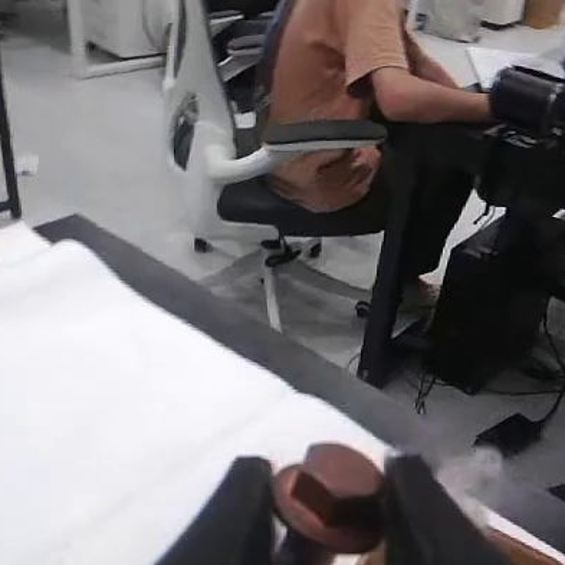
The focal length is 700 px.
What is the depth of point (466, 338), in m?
1.643
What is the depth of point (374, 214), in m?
1.550
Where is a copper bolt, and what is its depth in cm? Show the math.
Position in the image: (327, 498)
Opposite edges: (327, 443), (327, 549)
Apparent size = 549 - 443 = 106 px
Real size ≈ 1.7 cm
Depth = focal length × real size / apparent size = 700 × 1.7 / 106 = 11.2 cm
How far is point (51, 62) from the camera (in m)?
3.014
